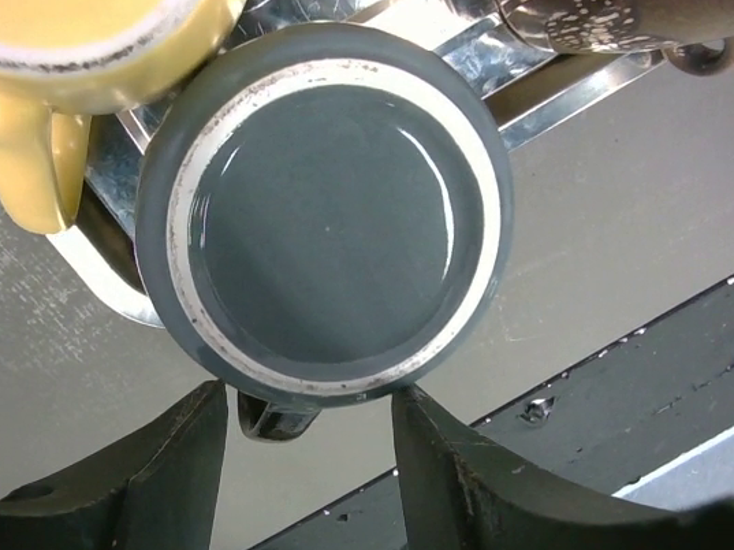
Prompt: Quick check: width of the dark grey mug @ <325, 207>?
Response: 76 millimeters

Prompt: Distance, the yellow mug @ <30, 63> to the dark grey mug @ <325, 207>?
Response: 54 millimeters

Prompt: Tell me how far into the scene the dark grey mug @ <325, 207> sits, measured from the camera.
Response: 105 millimeters

